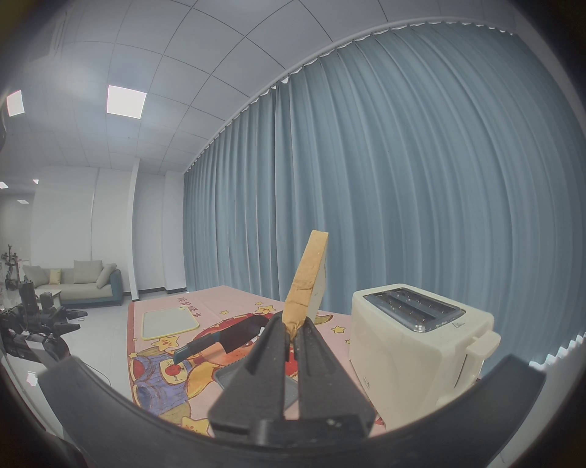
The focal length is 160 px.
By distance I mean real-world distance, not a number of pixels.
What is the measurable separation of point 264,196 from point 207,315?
1150mm

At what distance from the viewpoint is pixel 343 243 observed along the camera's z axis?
100.7 centimetres

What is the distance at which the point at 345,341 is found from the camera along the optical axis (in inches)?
13.78

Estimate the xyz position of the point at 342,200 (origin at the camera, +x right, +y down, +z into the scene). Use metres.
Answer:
(0.329, -0.218, 1.012)

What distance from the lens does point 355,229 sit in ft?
3.133

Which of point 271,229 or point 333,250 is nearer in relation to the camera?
point 333,250

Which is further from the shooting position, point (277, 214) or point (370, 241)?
point (277, 214)

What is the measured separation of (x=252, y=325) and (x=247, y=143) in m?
1.882

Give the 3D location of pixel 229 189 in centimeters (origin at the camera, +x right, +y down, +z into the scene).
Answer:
(-81.3, -57.1, 189.6)

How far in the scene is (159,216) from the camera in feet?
9.909

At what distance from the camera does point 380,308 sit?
0.679 ft

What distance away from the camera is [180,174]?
3.304m

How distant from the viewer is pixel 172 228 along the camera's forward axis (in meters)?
3.137

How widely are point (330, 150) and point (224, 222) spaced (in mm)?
1535

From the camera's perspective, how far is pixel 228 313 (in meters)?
0.558

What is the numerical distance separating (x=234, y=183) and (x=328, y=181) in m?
1.239

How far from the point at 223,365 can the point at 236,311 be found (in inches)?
12.72

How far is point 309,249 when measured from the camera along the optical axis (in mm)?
104

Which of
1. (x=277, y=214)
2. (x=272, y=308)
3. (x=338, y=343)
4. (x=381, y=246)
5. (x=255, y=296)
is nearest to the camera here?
(x=338, y=343)

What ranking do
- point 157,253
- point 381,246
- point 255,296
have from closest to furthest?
point 255,296
point 381,246
point 157,253

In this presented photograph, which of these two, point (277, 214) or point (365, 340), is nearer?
point (365, 340)

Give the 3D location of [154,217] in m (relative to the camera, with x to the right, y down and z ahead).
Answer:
(-3.197, -0.372, 2.931)

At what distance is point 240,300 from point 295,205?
813 millimetres
